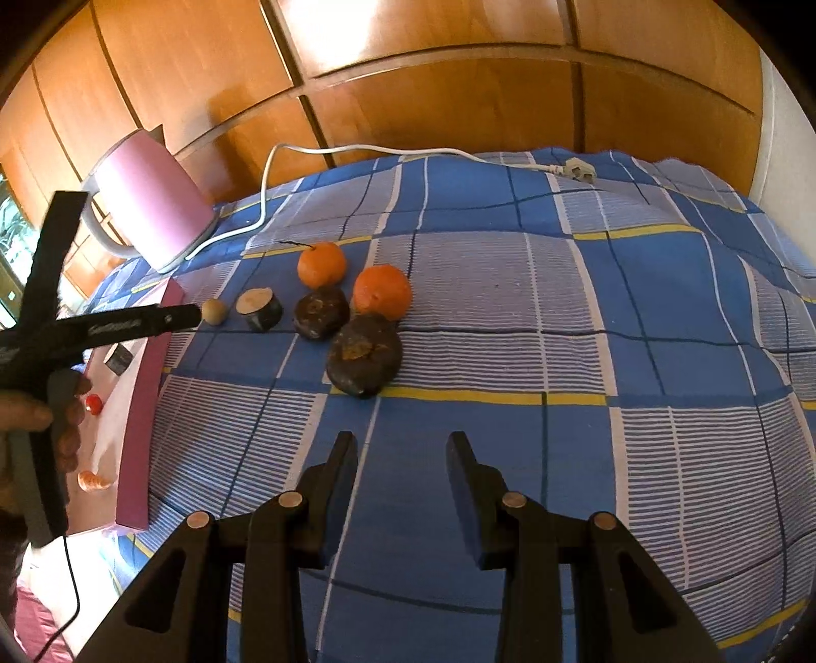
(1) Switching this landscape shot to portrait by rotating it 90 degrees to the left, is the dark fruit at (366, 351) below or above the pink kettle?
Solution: above
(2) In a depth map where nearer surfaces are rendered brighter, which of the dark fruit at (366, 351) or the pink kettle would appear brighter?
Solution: the dark fruit
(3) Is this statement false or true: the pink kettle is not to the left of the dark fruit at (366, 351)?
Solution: false
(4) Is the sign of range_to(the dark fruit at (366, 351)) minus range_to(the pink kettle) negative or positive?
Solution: negative
